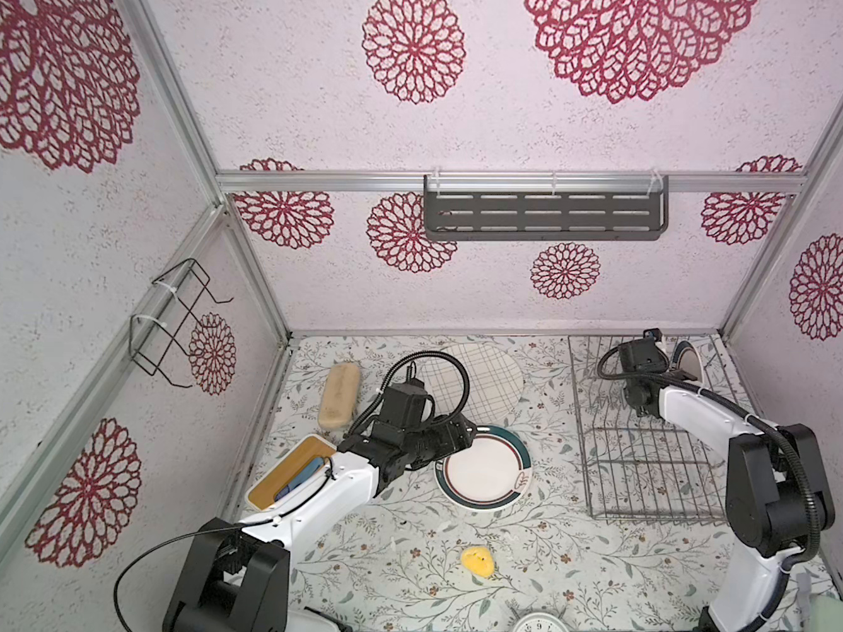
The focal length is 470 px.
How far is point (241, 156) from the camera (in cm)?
91.1
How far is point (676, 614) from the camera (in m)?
0.81
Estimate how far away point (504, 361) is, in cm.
116.9
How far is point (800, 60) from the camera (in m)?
0.80
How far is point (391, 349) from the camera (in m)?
1.21
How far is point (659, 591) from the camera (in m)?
0.84
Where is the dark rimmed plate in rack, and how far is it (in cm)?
(686, 354), 104.8 cm
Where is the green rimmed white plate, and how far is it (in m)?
(478, 492), 0.936 m
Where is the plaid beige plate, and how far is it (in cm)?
(495, 384), 112.3 cm
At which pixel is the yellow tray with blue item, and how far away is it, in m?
(311, 449), 0.951 m
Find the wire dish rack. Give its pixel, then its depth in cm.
(637, 467), 97.8 cm
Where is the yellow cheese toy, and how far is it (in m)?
(478, 559), 0.844 m
